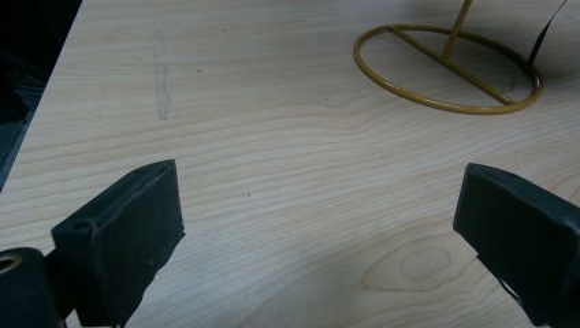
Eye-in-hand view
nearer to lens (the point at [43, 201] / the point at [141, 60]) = The point at [43, 201].
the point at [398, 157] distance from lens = 186 mm.
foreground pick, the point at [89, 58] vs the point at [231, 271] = The point at [231, 271].
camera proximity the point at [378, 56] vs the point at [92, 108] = The point at [92, 108].
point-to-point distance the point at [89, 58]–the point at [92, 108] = 88 mm.
